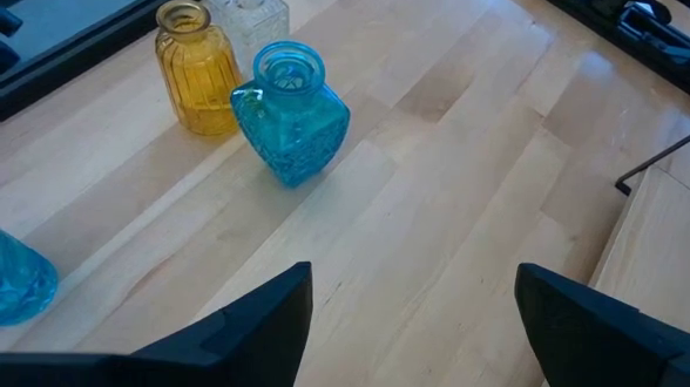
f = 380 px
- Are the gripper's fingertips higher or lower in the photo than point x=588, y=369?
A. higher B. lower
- A
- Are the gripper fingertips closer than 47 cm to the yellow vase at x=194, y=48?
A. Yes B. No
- A
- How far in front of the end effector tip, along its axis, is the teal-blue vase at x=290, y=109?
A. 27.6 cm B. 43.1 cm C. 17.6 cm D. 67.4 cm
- C
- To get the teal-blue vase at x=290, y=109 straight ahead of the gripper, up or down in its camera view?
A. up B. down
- A
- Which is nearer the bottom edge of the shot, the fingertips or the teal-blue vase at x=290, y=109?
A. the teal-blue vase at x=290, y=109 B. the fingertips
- B
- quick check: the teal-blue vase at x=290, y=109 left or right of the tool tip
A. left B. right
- A
